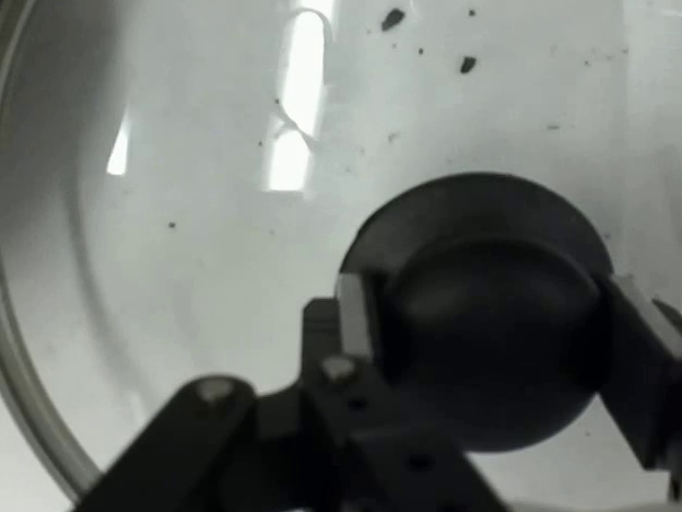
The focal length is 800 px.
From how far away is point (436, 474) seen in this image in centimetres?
9.5

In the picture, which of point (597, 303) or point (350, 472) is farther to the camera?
point (597, 303)

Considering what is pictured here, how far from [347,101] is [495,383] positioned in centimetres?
10.3

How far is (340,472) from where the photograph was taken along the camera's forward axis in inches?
4.25

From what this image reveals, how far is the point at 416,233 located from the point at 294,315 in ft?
0.32

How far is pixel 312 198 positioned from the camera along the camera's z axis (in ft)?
0.77

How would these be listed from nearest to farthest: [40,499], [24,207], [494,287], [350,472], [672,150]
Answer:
1. [350,472]
2. [494,287]
3. [672,150]
4. [24,207]
5. [40,499]

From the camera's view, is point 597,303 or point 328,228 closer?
point 597,303

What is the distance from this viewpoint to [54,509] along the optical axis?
29.0cm

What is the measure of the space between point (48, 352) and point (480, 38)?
16.9cm

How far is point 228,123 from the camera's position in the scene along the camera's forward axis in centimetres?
23.0

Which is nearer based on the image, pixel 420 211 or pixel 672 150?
pixel 420 211

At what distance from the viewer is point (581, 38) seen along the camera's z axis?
0.21 metres

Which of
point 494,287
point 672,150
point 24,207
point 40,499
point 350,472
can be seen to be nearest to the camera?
point 350,472

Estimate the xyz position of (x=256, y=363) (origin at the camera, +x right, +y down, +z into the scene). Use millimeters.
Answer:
(-27, 35, 258)

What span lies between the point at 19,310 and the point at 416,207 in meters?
0.15

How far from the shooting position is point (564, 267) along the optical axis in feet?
0.49

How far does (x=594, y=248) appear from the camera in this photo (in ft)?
0.54

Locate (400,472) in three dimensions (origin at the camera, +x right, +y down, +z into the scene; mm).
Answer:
(7, 26, 96)

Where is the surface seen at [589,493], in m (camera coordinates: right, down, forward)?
(0.079, 0.076, 0.259)

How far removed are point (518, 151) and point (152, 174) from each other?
0.11m

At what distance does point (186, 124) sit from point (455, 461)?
159 mm

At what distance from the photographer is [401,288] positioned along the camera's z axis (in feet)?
0.50
